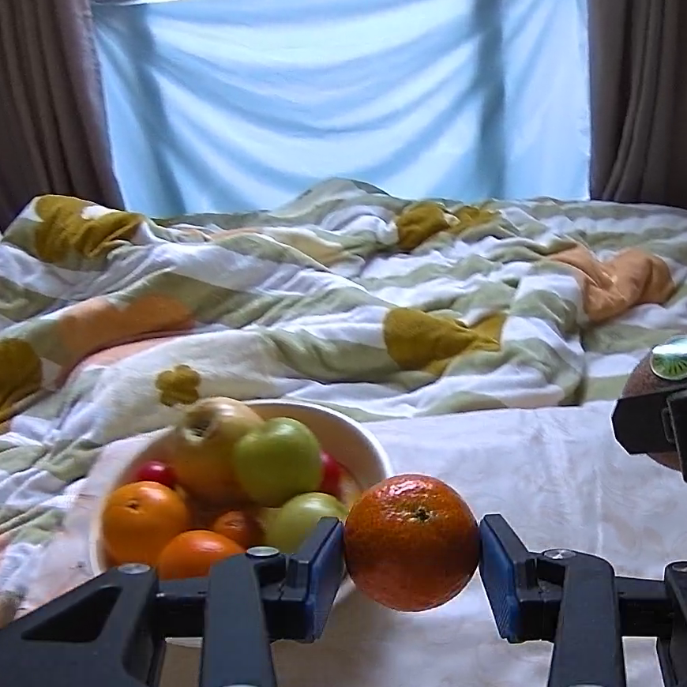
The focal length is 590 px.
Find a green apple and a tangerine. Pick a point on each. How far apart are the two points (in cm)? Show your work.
Green apple: at (278, 456), depth ≈ 32.2 cm
Tangerine: at (410, 534), depth ≈ 13.5 cm
Offset across the image ≈ 7.4 cm
Depth offset = 32.2 - 13.5 = 18.7 cm
Straight-line distance = √(offset across the image² + depth offset²) = √(7.4² + 18.7²) = 20.1 cm
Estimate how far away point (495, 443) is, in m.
0.414
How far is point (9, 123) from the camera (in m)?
1.143
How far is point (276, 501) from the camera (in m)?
0.324
